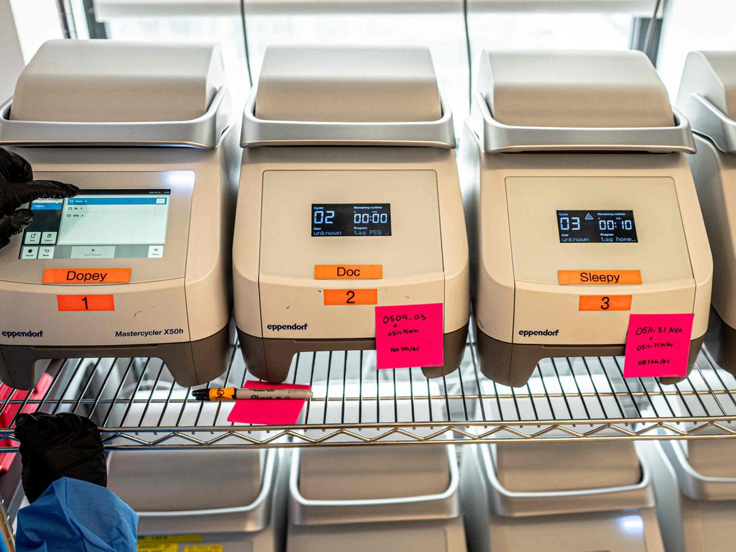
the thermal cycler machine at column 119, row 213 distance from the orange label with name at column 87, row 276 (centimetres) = 7.9
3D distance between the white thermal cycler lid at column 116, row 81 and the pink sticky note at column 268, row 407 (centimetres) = 41.1
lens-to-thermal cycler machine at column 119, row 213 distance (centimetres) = 100.6
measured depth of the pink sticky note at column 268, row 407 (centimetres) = 103.8
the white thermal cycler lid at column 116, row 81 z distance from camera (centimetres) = 105.4
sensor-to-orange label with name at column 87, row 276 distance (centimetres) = 97.8
